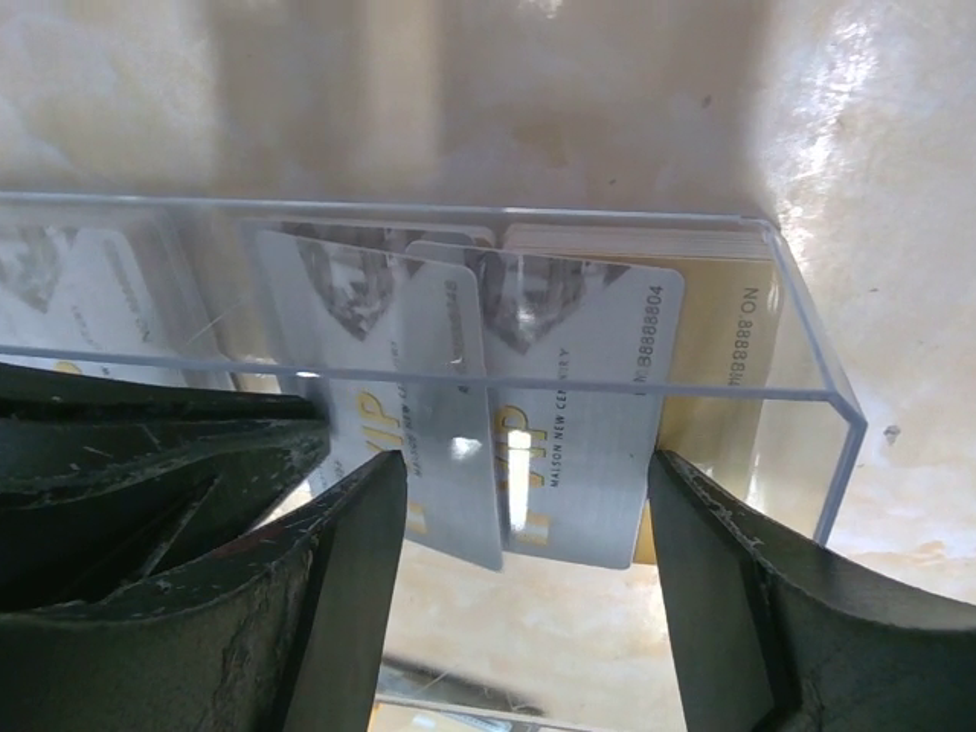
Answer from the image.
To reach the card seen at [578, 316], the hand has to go right.
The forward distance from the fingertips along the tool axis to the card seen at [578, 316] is 0.01 m.
